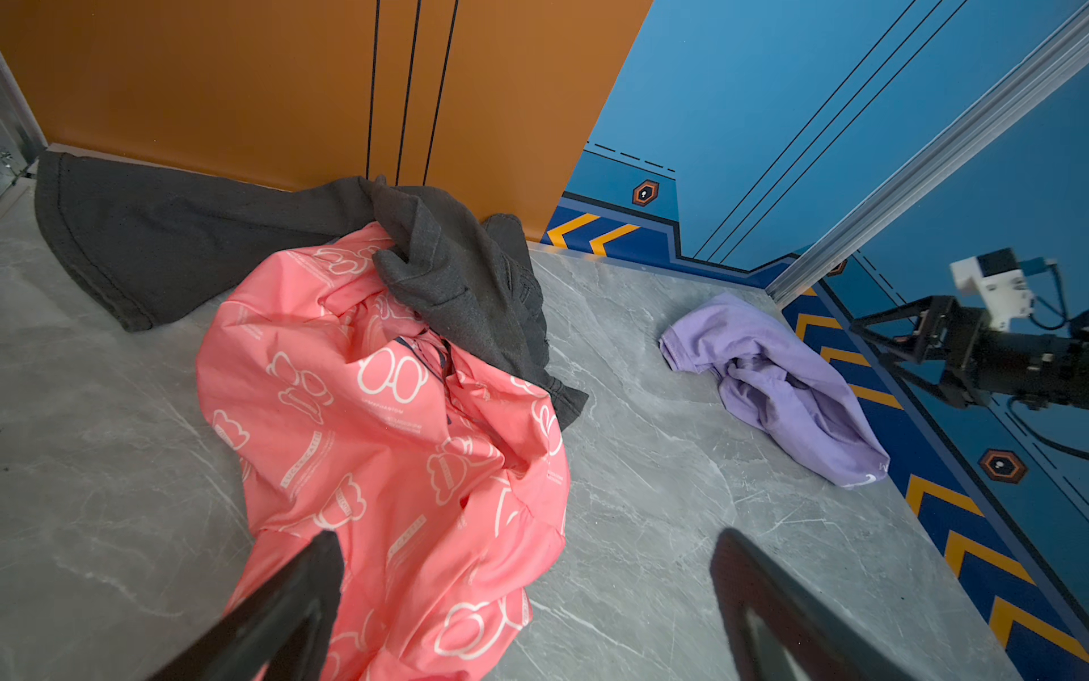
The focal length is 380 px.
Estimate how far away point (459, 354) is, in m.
0.276
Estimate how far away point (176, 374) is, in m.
0.319
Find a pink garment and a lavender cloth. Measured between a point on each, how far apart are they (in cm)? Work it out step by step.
Pink garment: at (417, 462), depth ≈ 25.5 cm
Lavender cloth: at (784, 391), depth ≈ 56.6 cm
Offset across the image ≈ 45.2 cm
Depth offset = 56.6 − 25.5 = 31.1 cm
Distance = √(offset across the image² + depth offset²) = √(45.2² + 31.1²) = 54.9 cm
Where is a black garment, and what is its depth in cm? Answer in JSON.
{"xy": [156, 237], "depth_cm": 36.6}
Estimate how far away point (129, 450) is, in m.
0.280
